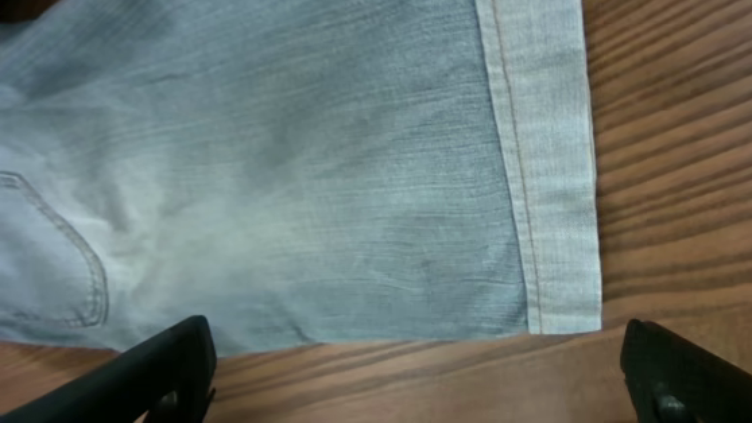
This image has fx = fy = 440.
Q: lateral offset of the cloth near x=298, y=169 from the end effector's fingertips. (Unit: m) left: 0.064
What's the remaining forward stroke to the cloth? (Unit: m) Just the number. 0.126
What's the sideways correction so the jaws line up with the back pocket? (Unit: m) left: 0.279
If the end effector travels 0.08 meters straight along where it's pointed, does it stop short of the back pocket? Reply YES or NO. YES
